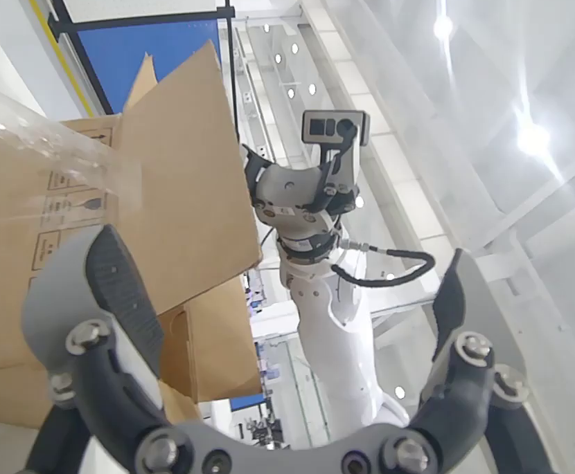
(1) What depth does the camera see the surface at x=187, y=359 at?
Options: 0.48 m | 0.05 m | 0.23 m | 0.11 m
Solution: 0.48 m
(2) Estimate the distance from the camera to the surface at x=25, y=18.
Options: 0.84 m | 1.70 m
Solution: 1.70 m
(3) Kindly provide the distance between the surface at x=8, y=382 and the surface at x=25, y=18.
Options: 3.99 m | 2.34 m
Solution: 2.34 m
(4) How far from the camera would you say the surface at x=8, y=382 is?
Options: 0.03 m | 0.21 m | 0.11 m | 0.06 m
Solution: 0.21 m
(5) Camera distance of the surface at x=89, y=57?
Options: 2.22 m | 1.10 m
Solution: 2.22 m
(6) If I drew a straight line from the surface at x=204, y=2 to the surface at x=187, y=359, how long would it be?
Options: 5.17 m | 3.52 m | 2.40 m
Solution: 2.40 m
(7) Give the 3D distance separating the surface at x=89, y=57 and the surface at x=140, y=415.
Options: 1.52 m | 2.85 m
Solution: 2.85 m
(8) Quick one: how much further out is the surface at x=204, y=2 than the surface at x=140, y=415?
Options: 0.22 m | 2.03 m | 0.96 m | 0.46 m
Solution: 2.03 m
